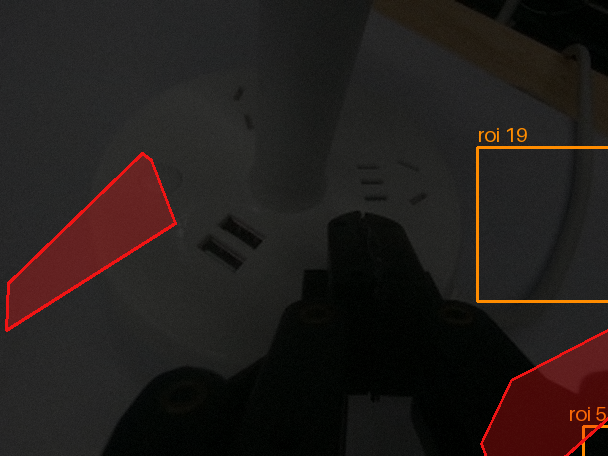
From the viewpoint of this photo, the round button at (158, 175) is 12.5 centimetres away.
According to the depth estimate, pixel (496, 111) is 21.0 centimetres from the camera.
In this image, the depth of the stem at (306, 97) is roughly 8.2 centimetres.
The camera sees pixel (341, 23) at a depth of 7.3 centimetres.
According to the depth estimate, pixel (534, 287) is 15.6 centimetres from the camera.
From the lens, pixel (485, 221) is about 17.0 centimetres away.
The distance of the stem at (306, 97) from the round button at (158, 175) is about 6.2 centimetres.
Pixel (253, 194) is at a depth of 12.5 centimetres.
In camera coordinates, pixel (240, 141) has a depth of 13.6 centimetres.
